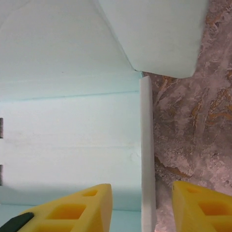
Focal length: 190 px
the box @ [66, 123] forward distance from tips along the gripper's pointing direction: 9 centimetres
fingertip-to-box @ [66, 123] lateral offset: 7 centimetres left
